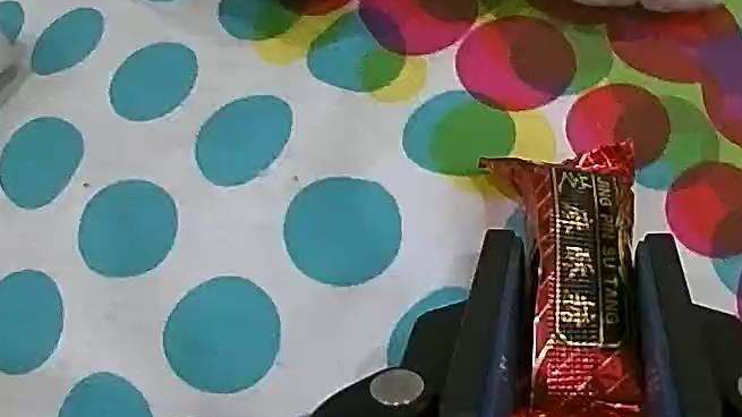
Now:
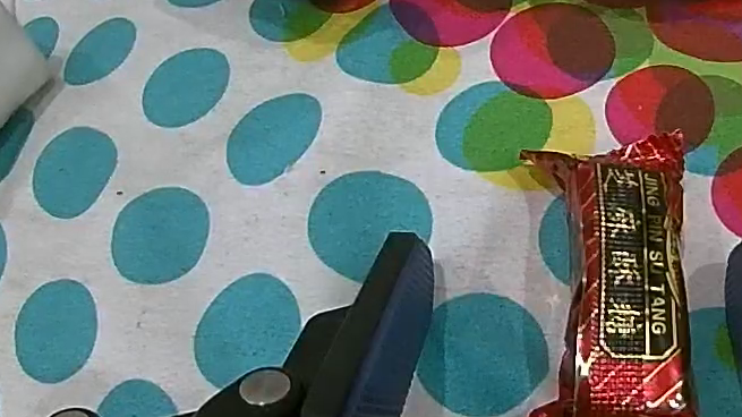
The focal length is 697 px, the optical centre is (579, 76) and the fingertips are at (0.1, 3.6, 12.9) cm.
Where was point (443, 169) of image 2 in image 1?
[409, 171]
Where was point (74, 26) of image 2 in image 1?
[40, 12]
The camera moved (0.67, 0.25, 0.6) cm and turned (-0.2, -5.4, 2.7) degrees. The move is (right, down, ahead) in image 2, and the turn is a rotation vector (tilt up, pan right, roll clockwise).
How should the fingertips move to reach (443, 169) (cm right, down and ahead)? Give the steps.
Same point in image 1: (409, 171)
Lens distortion: small
Without the rotation = (409, 171) rotated by (0.2, 5.4, -2.7) degrees = (482, 173)
Parallax in x = 482 - 443 = 39 px
Pixels from centre = 482 - 579 = -97 px
Depth = (focal length · move right - pixels from centre · move ahead) / parallax = (697 · 0.67 - (-97) · 0.6) / 39 = (466.99 - (-58.2)) / 39 = 525.19 / 39 = 13.5 cm
Right of the camera = (x - centre x) · depth / focal length = (443 - 579) · 13.5 / 697 = -2.6 cm
Down from the camera = (y - centre y) · depth / focal length = (169 - 76) · 13.5 / 697 = 1.8 cm
From the fingertips = (right, down, depth) - fingertips = (-2.6, 1.8, 13.5) - (0.1, 3.6, 12.9) = (-2.7, -1.8, 0.6) cm
Between the fingers? maybe
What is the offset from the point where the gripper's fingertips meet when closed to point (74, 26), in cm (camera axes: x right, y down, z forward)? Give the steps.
Same point in image 1: (40, 12)
Lens distortion: too large to triangulate
Depth ≈ 16.2 cm
Right of the camera ≈ -14.6 cm
Down from the camera ≈ -1.4 cm
From the fingertips = (right, down, depth) - fingertips = (-14.6, -1.4, 16.2) - (0.1, 3.6, 12.9) = (-14.7, -5.0, 3.3) cm
Between the fingers? no
